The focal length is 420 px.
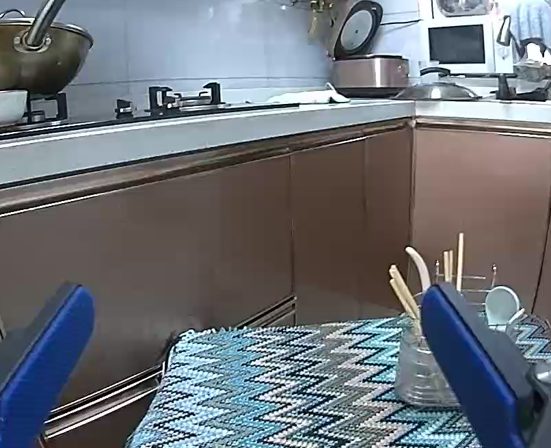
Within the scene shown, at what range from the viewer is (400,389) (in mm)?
496

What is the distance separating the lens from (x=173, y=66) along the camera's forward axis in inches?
47.03

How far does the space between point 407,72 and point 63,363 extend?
172.2cm

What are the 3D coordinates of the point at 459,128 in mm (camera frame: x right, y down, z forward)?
(544, -267, 1130)

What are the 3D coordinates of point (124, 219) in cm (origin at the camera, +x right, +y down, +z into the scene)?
(-20.7, -0.2, 55.4)

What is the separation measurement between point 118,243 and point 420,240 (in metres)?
1.025

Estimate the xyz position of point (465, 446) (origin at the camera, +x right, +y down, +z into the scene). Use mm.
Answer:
(218, 264, 402)

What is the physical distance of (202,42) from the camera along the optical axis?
125.8 centimetres

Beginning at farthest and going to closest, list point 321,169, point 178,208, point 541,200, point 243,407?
point 541,200 → point 321,169 → point 178,208 → point 243,407

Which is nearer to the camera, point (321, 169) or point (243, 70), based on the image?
point (321, 169)

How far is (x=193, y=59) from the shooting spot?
1.245 meters

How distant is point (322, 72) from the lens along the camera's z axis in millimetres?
1749

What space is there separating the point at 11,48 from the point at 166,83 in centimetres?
71.3

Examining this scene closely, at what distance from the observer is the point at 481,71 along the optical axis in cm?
146.8

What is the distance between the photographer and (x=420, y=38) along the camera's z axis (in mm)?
1645

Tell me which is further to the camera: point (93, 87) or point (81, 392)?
point (93, 87)

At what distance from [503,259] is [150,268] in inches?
40.29

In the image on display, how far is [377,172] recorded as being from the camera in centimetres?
108.8

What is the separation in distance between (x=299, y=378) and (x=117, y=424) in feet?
0.992

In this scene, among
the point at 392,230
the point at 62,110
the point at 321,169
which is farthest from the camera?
the point at 392,230

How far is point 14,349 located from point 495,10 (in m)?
1.882

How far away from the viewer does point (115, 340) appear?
1.897ft
